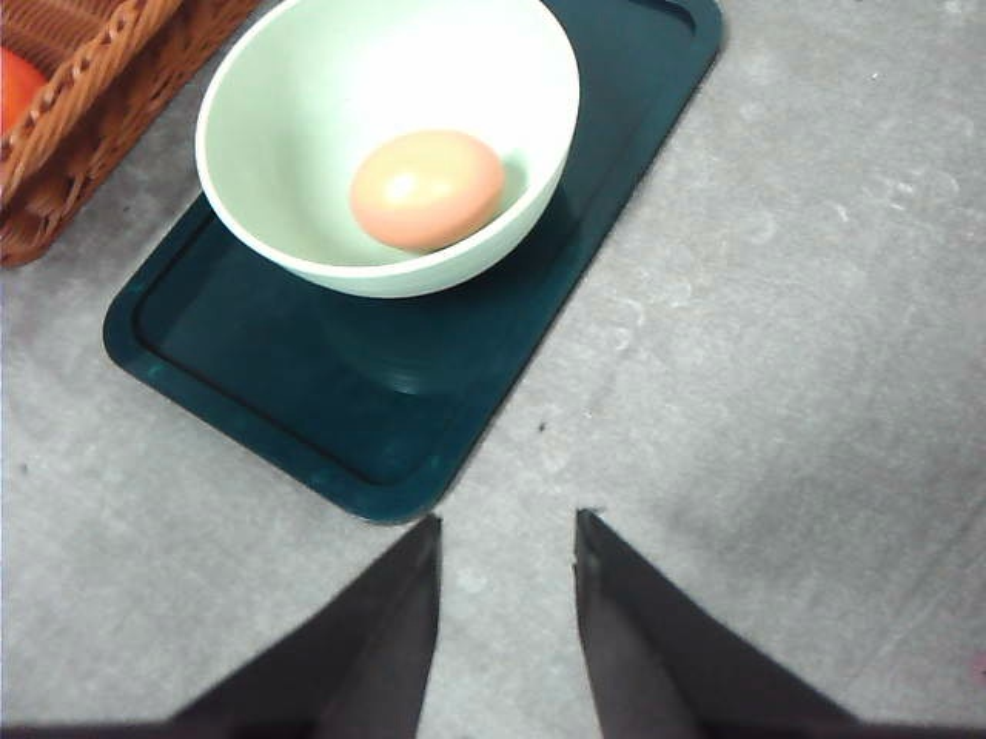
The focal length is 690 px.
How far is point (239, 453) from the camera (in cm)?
26.7
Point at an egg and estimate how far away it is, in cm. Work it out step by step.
Position in the image: (425, 188)
Endpoints: (350, 191), (503, 191)
Size in the image = 503 - 350 = 153 px
True size: about 5.6 cm
Distance from the camera = focal length * true size / size in the image = 690 * 5.6 / 153 = 25.3 cm
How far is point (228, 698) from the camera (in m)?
0.070
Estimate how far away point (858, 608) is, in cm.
22.5
